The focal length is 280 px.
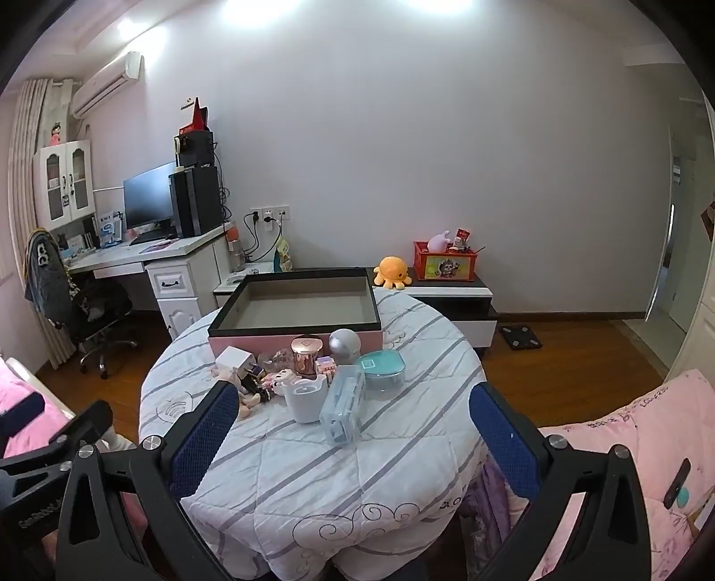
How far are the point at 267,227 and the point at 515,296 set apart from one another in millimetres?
1693

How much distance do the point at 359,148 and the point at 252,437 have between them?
1.47 metres

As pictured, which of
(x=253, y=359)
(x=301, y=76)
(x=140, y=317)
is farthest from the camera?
(x=140, y=317)

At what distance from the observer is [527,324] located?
1.71m

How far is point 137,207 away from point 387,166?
1612 mm

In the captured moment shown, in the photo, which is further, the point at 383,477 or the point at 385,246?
the point at 385,246

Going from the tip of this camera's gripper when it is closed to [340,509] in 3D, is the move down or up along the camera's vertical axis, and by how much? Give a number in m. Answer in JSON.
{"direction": "down", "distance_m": 0.157}

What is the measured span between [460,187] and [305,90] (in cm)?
104.6

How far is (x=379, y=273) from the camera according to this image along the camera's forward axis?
1395mm

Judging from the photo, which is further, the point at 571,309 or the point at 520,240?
the point at 571,309

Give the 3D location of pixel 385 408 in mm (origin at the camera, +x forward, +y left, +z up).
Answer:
(329, -42, -128)

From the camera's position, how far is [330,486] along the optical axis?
234 millimetres

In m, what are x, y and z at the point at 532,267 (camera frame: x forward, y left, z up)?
(1.583, -1.229, 0.262)

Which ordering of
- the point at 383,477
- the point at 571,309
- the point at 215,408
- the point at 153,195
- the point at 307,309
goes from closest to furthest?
the point at 215,408, the point at 383,477, the point at 307,309, the point at 153,195, the point at 571,309

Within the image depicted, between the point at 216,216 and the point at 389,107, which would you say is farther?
the point at 216,216

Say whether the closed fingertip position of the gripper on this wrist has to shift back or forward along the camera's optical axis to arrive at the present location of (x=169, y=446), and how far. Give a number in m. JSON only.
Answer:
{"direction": "back", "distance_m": 0.068}

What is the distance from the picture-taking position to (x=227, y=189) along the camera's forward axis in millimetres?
1444

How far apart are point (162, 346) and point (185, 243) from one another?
89.2cm

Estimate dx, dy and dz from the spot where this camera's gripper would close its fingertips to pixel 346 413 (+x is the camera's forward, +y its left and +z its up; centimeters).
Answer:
(13.2, 0.7, -7.1)

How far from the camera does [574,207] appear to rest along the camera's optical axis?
1.36m

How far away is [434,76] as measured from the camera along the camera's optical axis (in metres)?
1.10

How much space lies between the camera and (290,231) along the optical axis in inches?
61.47

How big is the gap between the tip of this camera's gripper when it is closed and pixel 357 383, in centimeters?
17.7

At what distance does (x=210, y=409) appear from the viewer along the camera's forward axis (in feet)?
0.27

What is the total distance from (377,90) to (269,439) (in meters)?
1.62

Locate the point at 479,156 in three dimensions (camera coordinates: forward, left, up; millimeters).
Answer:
(1304, -734, 869)

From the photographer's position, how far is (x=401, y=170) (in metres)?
1.38
